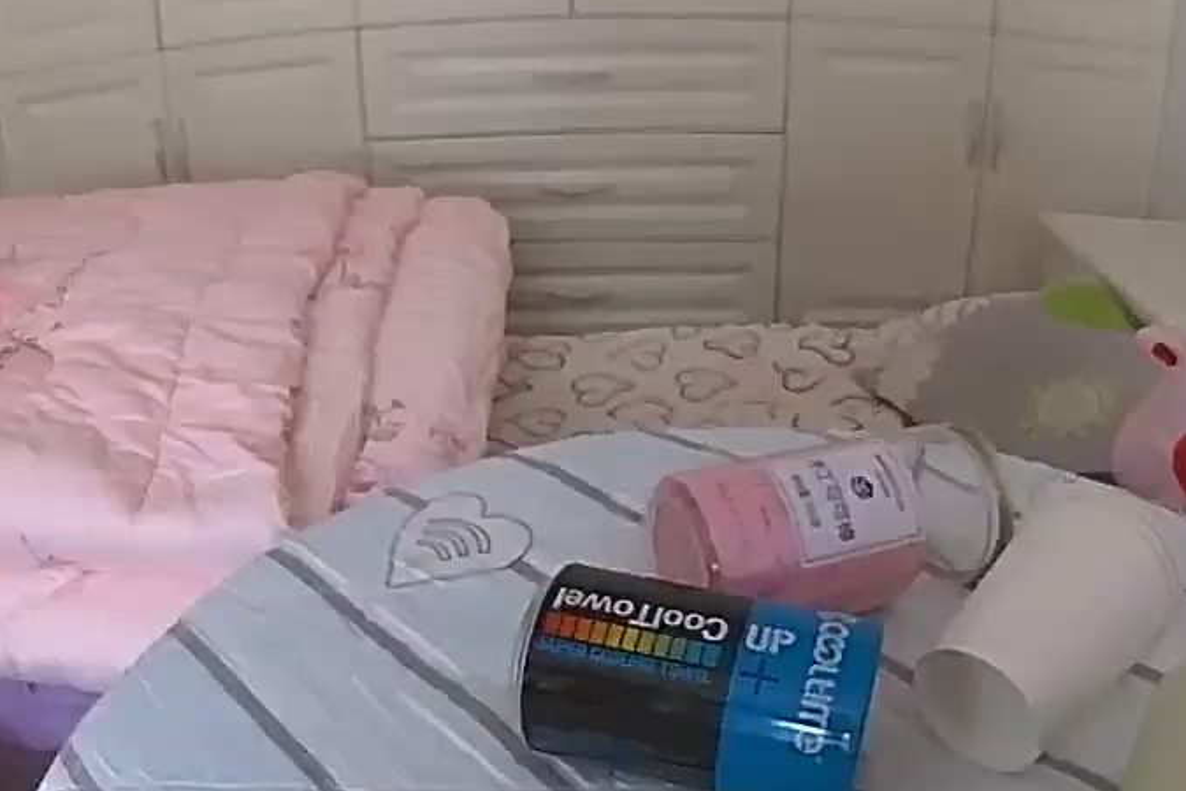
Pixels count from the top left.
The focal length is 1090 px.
Operator: Length of the can @ (x=707, y=689) (longest side), in cm?
Robot: That's around 10.8 cm.
Operator: Is it the white paper cup @ (x=1077, y=593) or the pink quilt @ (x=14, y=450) that's closer to the camera?
Robot: The closer one is the white paper cup.
Operator: Tell me if the can @ (x=707, y=689) would slide into a 3 cm opening without touching the sides. Reply YES or NO.
Robot: NO
Operator: What's the z-distance of the can @ (x=707, y=689) from the camera, in cm?
Robot: Approximately 31.7 cm.
